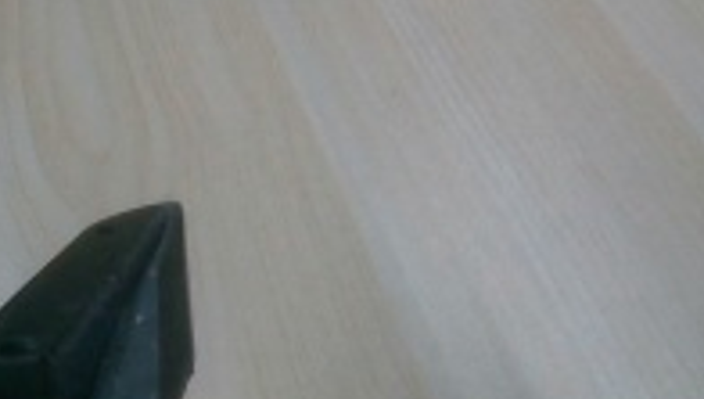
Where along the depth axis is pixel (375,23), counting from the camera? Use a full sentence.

The estimated depth of pixel (375,23) from the camera is 7.9 in.

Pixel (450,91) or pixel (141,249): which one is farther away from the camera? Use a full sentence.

Of pixel (450,91) and pixel (141,249), the more distant from the viewpoint is pixel (450,91).

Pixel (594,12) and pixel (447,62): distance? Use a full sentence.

Pixel (594,12) and pixel (447,62) sit about 1.6 in from each other.

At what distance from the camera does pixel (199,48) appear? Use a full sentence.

Pixel (199,48) lies at roughly 7.8 in from the camera.

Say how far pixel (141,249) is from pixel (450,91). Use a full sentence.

The Euclidean distance from pixel (141,249) to pixel (450,91) measures 4.5 in.

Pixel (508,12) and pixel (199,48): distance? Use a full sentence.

Going straight from pixel (508,12) to pixel (199,48) covers 3.1 in.

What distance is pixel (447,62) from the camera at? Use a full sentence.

The distance between the lens and pixel (447,62) is 7.5 in.

